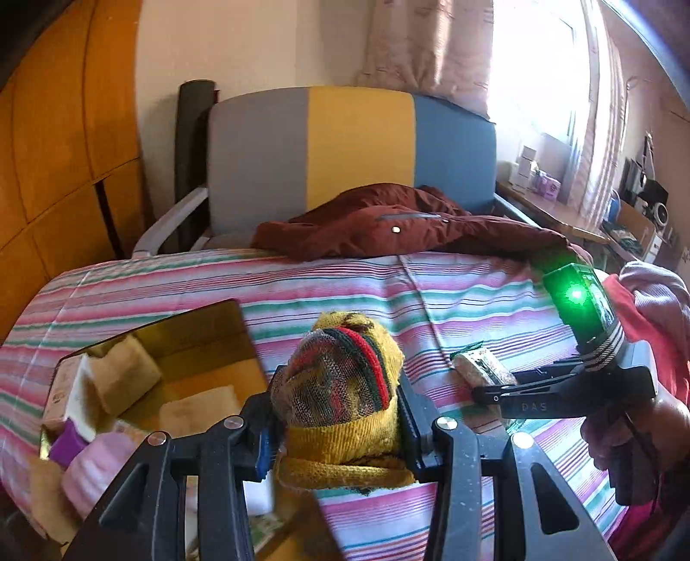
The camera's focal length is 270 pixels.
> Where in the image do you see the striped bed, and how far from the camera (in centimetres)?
(x=431, y=293), 36.3 cm
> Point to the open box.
(x=172, y=358)
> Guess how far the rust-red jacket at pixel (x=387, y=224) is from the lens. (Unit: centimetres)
39.6
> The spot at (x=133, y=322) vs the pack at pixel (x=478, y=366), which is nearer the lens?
pack at pixel (x=478, y=366)
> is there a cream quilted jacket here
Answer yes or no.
no
